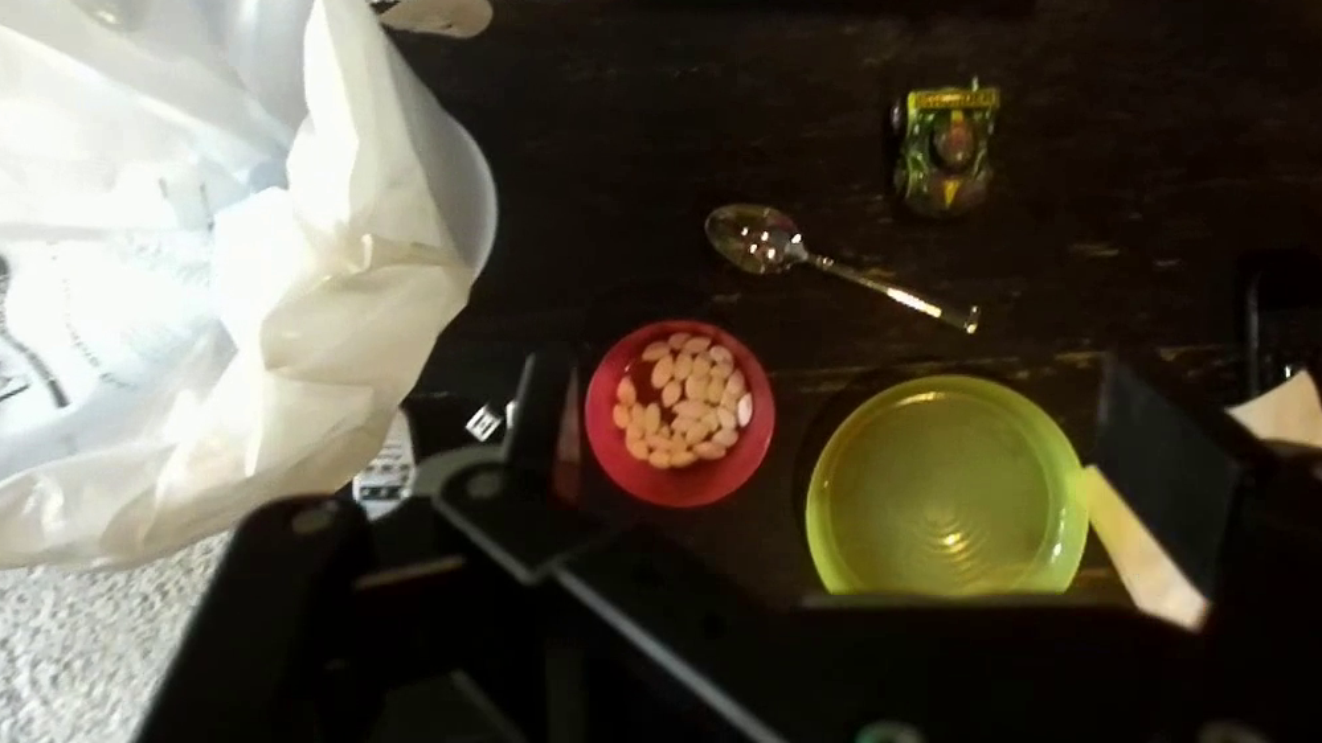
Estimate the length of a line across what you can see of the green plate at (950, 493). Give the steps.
Actual size ~ 18.1 cm
Edges: (807, 486), (1084, 486)
Size in pixels = 1084 - 807 = 277 px
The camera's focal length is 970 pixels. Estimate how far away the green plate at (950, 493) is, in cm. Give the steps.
Distance = focal length * actual size / size in pixels = 970 * 18.1 / 277 = 63.4 cm
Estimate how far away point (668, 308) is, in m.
0.66
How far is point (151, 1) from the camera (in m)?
0.39
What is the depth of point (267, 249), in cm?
34.4
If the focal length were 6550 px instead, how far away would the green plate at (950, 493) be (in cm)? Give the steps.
Distance = focal length * actual size / size in pixels = 6550 * 18.1 / 277 = 428.0 cm
